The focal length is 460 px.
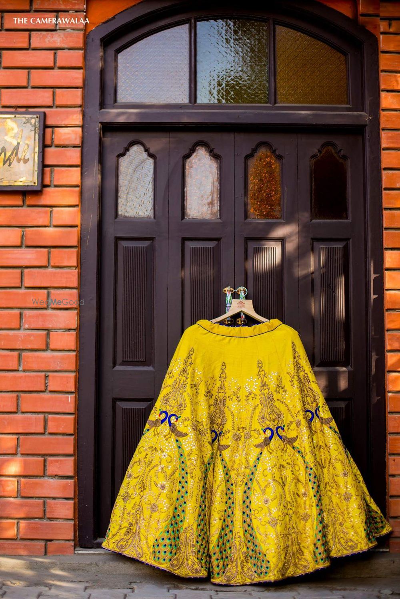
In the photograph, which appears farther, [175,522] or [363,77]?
[363,77]

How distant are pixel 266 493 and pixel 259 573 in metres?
0.36

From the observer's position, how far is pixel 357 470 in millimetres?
2375

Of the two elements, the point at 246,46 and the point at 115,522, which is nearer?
the point at 115,522

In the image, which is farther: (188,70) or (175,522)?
(188,70)

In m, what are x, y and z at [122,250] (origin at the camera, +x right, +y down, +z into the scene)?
(-0.45, -0.28, 2.66)

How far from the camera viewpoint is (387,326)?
2555 millimetres

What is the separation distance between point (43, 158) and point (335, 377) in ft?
6.69

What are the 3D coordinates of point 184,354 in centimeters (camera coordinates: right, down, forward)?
(-8, 28, 233)

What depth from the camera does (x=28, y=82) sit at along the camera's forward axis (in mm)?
2578

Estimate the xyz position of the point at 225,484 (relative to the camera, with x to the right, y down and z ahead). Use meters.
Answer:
(0.12, 0.89, 2.23)

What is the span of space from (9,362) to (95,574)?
1.18m

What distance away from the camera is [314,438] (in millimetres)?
2316

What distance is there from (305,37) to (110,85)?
1188mm

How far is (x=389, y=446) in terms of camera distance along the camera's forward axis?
2.51 meters

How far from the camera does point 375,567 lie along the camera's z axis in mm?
2412

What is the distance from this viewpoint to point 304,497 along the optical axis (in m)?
2.18

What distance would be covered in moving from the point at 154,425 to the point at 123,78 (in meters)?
1.98

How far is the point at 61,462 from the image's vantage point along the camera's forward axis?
8.11ft

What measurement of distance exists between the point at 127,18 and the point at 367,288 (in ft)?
6.73

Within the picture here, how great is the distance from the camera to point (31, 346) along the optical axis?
251 centimetres
